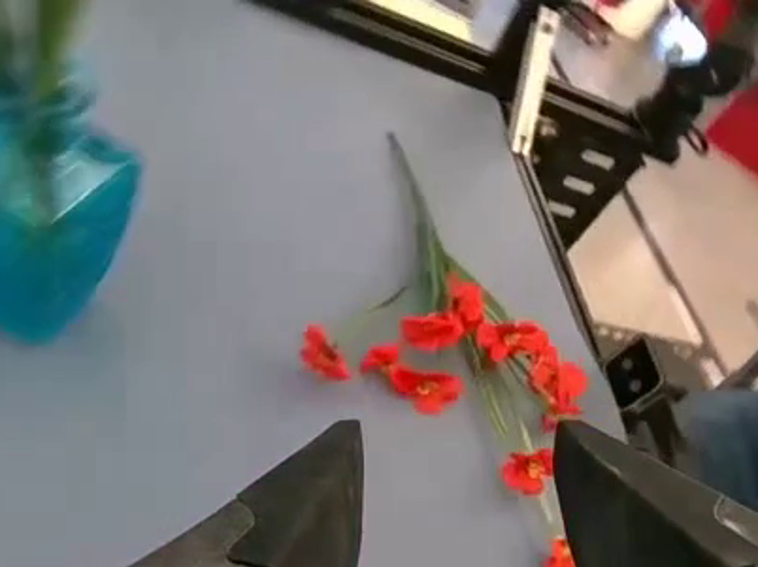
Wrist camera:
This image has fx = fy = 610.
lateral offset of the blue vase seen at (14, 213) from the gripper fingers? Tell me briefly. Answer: Approximately 6.1 in to the left.
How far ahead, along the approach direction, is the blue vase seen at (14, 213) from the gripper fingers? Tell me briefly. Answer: Looks like 5.1 in.
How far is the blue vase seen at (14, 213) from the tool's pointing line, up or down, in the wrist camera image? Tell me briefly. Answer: Approximately 1.0 in up.
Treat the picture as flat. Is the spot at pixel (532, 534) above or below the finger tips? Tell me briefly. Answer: The spot at pixel (532, 534) appears below the finger tips in the picture.
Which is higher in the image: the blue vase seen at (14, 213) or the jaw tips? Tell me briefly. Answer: The blue vase seen at (14, 213) is higher in the image.
